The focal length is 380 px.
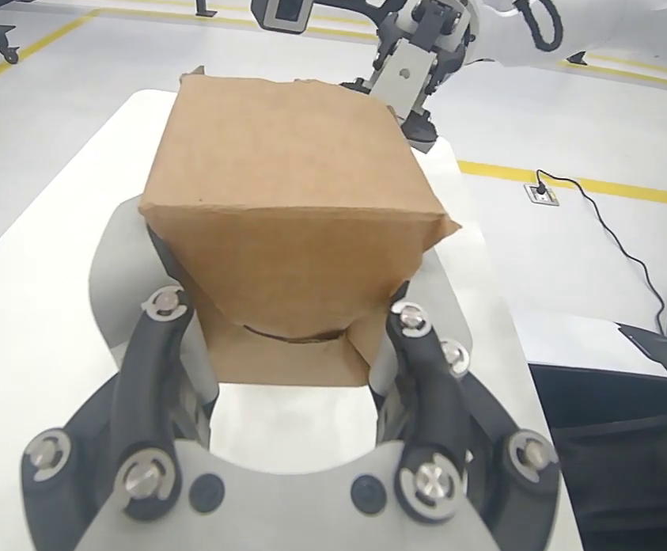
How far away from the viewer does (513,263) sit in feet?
4.587

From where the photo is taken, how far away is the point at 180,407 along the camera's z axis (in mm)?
79

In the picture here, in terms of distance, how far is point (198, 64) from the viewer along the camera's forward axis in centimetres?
204.8

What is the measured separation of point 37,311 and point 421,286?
0.401 metres

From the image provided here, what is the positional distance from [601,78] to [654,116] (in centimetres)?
51.4

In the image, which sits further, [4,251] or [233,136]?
[4,251]

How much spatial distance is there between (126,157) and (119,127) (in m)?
0.090

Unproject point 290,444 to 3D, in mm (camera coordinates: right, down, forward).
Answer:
(-36, 139, 326)

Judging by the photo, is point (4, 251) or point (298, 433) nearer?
point (298, 433)

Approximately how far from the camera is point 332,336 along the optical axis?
0.387ft

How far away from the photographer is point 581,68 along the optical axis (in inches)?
108.09

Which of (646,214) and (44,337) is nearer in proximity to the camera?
(44,337)

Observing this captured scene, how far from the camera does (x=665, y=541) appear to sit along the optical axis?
638 mm

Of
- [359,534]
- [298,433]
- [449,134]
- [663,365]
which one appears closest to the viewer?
[359,534]

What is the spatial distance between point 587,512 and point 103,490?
800mm

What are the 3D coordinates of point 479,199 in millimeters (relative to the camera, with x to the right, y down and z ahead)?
(606, -314, 1604)

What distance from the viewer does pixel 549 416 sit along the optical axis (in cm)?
74.2

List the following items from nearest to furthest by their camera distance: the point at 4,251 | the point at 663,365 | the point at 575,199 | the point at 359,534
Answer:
the point at 359,534 < the point at 4,251 < the point at 663,365 < the point at 575,199

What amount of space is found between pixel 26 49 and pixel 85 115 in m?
1.023

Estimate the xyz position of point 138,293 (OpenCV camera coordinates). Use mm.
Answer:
(-45, 4, 84)

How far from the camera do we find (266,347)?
11.7 cm

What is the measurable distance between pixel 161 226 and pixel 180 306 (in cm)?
2.0

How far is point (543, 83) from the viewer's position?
2.486 meters
